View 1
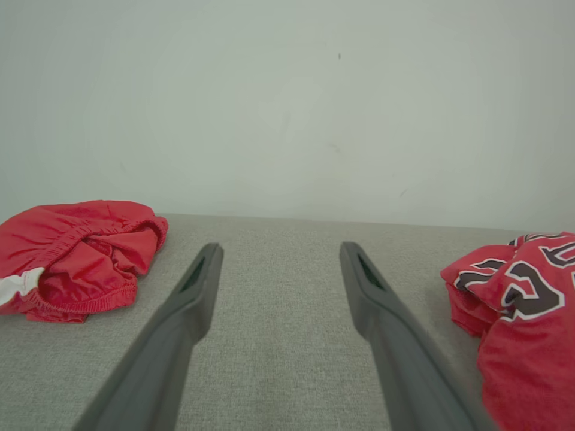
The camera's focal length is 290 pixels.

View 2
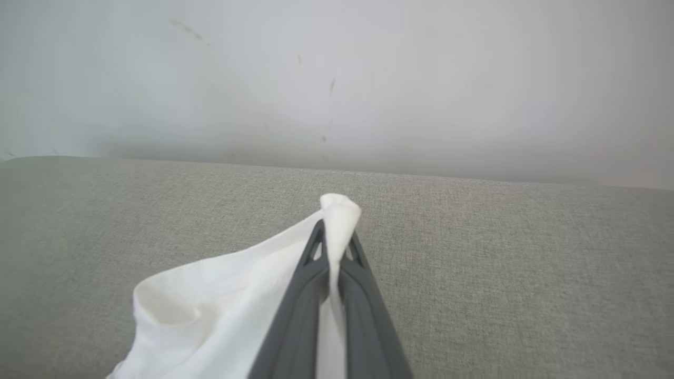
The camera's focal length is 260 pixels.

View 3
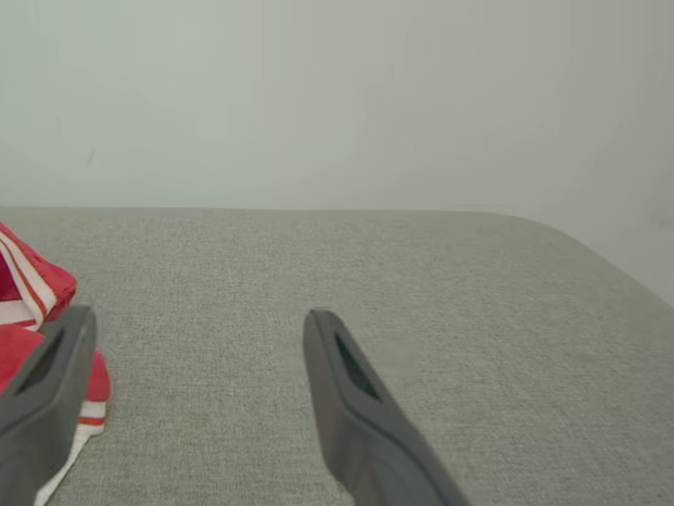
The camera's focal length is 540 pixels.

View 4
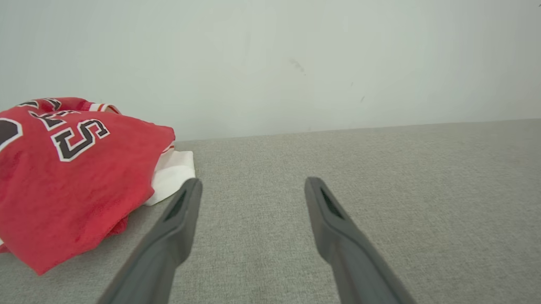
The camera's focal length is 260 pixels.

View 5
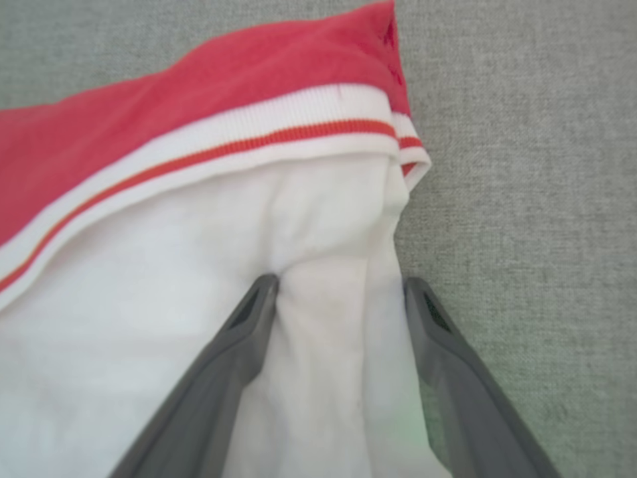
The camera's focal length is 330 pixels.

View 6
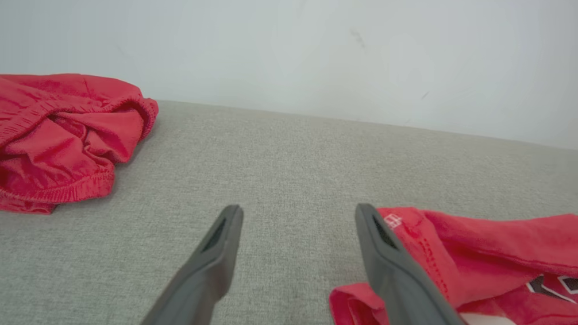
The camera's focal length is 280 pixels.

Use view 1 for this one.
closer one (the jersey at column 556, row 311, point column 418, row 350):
Point column 418, row 350
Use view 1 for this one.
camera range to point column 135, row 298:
253 mm
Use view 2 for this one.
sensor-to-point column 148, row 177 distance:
308 mm
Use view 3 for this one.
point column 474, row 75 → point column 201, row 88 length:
306 mm
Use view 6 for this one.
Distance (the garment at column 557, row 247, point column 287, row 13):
491 mm
